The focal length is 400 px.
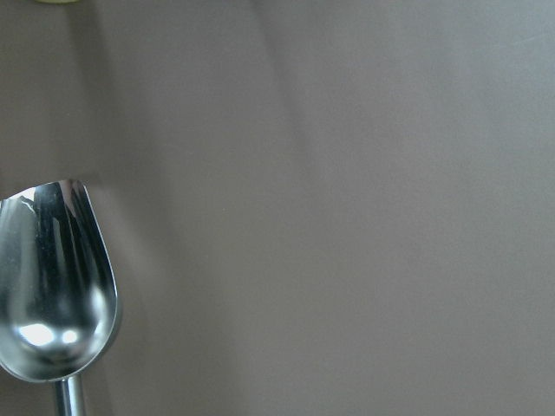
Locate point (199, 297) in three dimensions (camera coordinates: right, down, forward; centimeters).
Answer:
(-6.3, 7.2, 31.8)

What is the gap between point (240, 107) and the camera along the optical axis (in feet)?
1.048

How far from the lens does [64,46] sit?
0.324 metres

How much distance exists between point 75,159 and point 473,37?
33.2 centimetres

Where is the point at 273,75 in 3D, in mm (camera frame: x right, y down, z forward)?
(-4, -104, 319)

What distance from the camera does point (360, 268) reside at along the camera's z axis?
0.315 metres

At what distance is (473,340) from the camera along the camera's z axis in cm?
31.2

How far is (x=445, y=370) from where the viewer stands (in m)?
0.312

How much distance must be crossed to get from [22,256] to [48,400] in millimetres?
121

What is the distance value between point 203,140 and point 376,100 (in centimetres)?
14.1

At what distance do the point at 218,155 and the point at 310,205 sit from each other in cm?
8.3

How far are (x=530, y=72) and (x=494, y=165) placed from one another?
0.078m

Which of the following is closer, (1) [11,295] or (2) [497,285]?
(1) [11,295]

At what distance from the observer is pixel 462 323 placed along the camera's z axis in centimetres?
31.2

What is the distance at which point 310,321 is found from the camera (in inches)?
12.42

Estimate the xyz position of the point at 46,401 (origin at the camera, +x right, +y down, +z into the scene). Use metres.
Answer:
(-0.186, 0.157, 0.320)

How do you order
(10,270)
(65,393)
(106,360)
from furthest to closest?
(106,360) → (10,270) → (65,393)

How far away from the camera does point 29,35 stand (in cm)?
32.5

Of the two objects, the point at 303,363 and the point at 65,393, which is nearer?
the point at 65,393

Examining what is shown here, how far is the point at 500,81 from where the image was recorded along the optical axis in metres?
0.314

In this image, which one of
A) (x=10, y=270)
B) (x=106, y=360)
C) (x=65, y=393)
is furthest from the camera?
(x=106, y=360)

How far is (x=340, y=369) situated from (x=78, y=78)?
31.3 centimetres
